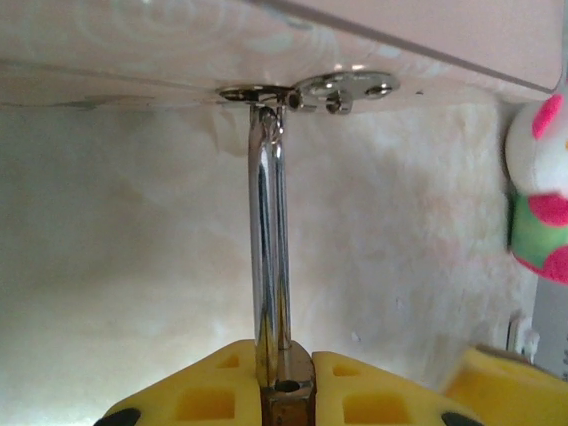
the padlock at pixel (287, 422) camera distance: 3 inches
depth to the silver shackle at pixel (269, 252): 3 inches
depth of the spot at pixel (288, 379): 3 inches
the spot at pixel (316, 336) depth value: 7 inches
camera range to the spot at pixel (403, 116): 9 inches
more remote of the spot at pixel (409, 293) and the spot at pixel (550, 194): the spot at pixel (550, 194)
